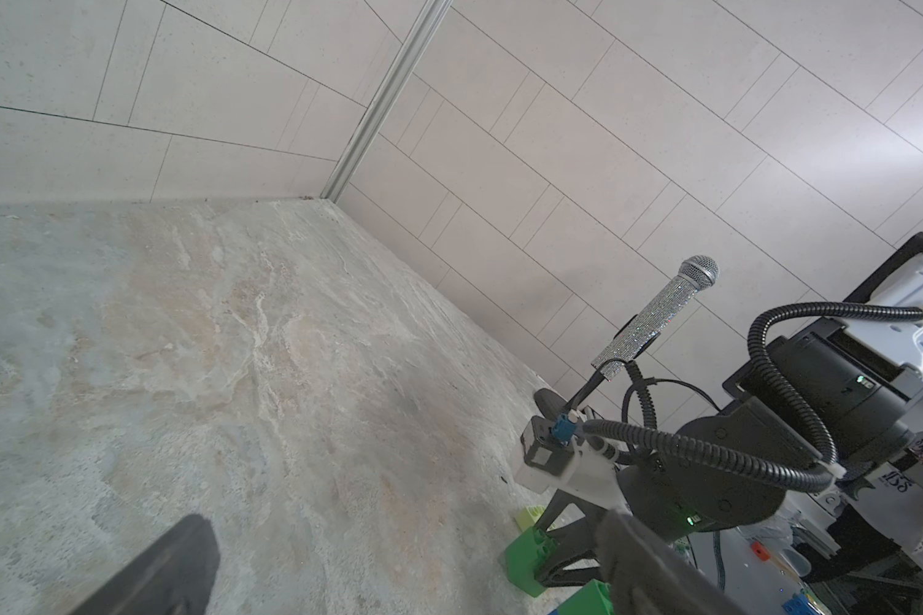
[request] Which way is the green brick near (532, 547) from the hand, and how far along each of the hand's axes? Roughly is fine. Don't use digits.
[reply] Right by four inches, then down by eleven inches, then forward by six inches
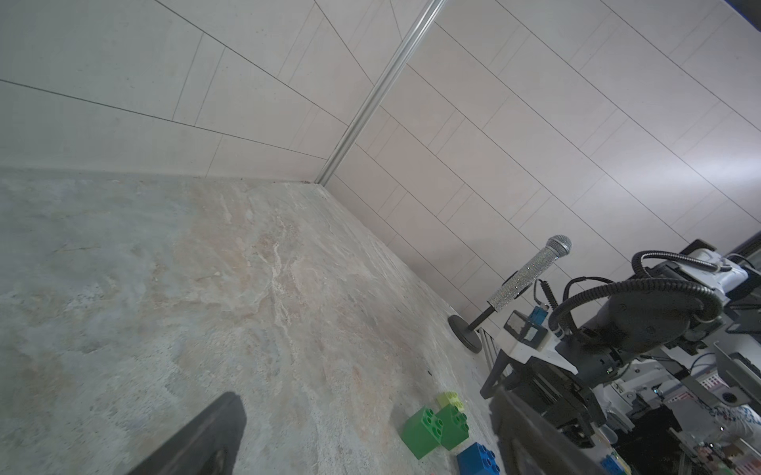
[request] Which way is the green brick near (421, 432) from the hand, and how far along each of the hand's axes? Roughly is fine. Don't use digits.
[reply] Right by two inches, then down by ten inches, then forward by five inches
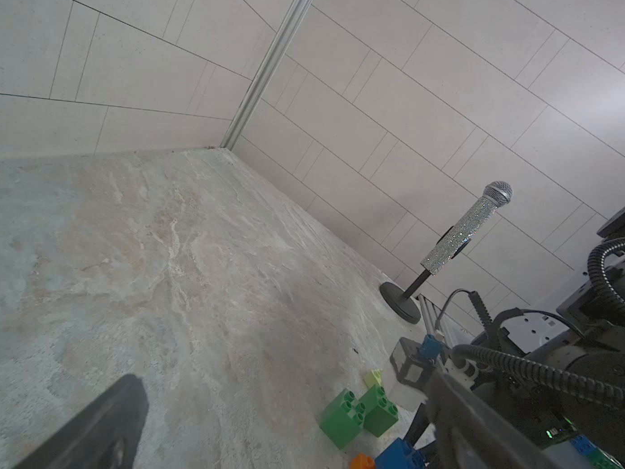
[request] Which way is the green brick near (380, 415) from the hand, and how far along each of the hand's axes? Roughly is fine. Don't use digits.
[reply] Right by four inches, then down by eleven inches, then forward by six inches
